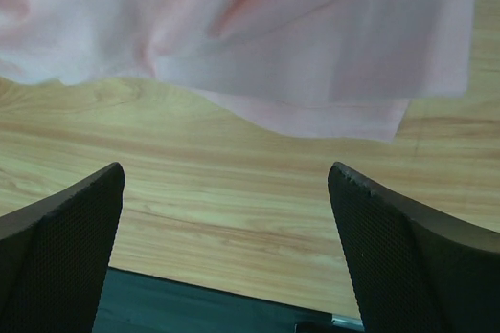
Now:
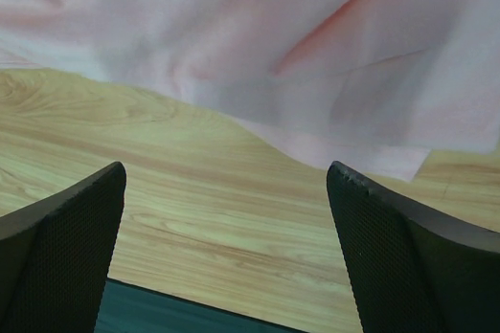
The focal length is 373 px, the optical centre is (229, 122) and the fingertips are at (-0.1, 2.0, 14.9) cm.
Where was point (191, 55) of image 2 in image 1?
[155, 33]
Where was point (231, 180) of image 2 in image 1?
[205, 156]
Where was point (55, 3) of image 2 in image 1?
[22, 9]
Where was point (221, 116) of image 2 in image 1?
[185, 90]
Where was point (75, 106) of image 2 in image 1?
[47, 96]
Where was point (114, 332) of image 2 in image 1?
[116, 319]
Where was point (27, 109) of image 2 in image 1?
[5, 103]
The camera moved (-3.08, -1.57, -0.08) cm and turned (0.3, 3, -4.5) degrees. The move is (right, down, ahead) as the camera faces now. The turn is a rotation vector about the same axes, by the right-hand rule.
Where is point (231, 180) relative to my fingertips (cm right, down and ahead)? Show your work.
Match in image 1: (205, 156)
Lens distortion: small
Without the rotation = (205, 156) rotated by (-0.3, -3, 4.5) degrees = (183, 155)
Shift in x = 183 - 231 = -48 px
Pixels from centre = 183 - 229 = -46 px
Depth = (focal length × move right - pixels from centre × move ahead) / shift = (373 × (-3.08) - (-46) × (-0.08)) / (-48) = (-1148.84 - 3.68) / (-48) = -1152.52 / (-48) = 24.0 cm
Right of the camera = (x - centre x) × depth / focal length = (231 - 229) × 24.0 / 373 = 0.1 cm
Down from the camera = (y - centre y) × depth / focal length = (180 - 122) × 24.0 / 373 = 3.7 cm
From the fingertips = (right, down, depth) - fingertips = (0.1, 3.7, 24.0) - (-0.1, 2.0, 14.9) = (0.2, 1.7, 9.1) cm
Between the fingers? no
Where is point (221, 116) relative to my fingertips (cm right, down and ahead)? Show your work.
Match in image 1: (185, 90)
Lens distortion: small
Without the rotation = (185, 90) rotated by (-0.3, -3, 4.5) degrees = (168, 88)
Shift in x = 168 - 221 = -53 px
Pixels from centre = 168 - 229 = -61 px
Depth = (focal length × move right - pixels from centre × move ahead) / shift = (373 × (-3.08) - (-61) × (-0.08)) / (-53) = (-1148.84 - 4.88) / (-53) = -1153.72 / (-53) = 21.8 cm
Right of the camera = (x - centre x) × depth / focal length = (221 - 229) × 21.8 / 373 = -0.5 cm
Down from the camera = (y - centre y) × depth / focal length = (116 - 122) × 21.8 / 373 = -0.4 cm
From the fingertips = (right, down, depth) - fingertips = (-0.5, -0.4, 21.8) - (-0.1, 2.0, 14.9) = (-0.4, -2.4, 6.9) cm
Between the fingers? no
